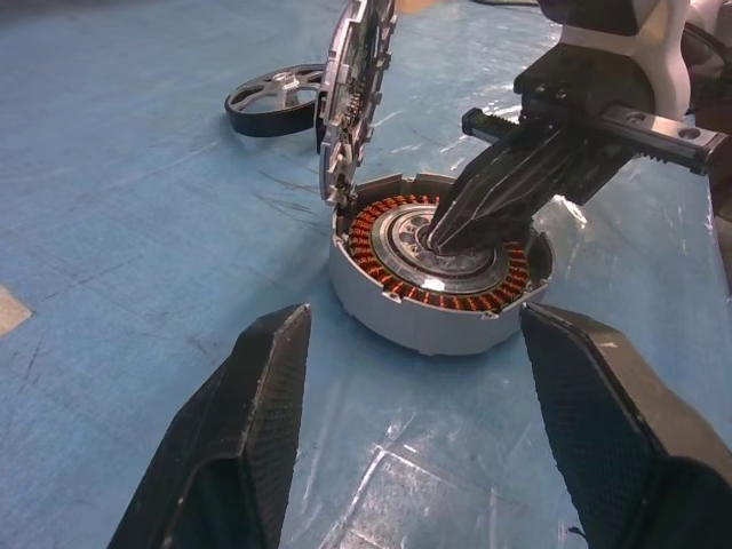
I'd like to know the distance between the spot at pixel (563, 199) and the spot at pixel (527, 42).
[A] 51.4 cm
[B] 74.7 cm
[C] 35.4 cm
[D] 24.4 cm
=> C
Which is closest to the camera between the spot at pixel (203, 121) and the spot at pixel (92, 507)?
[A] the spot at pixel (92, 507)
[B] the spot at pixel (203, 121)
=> A
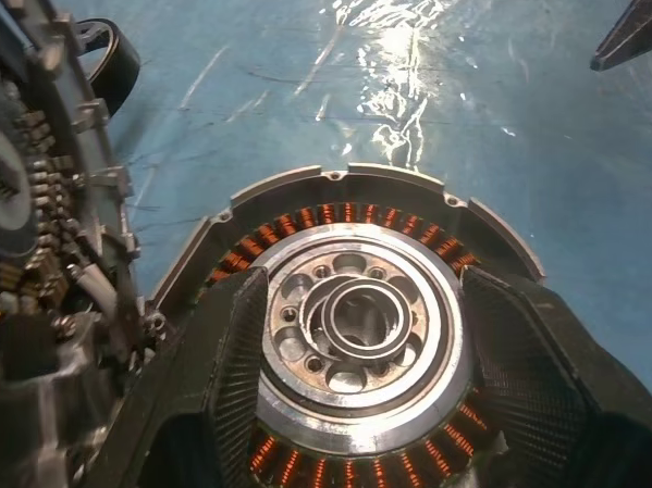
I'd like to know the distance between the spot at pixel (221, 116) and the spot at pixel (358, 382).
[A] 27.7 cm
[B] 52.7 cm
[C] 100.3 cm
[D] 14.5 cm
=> D
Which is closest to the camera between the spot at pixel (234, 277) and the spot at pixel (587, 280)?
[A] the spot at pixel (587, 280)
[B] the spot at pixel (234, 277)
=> B
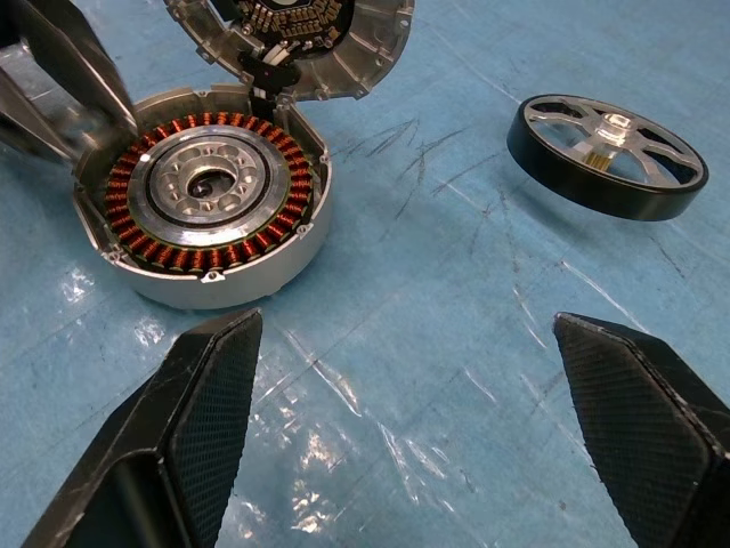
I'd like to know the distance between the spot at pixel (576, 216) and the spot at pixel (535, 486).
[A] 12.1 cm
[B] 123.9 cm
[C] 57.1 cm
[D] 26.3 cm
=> A
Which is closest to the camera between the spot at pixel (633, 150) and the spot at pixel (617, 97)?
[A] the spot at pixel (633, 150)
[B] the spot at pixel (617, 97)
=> A
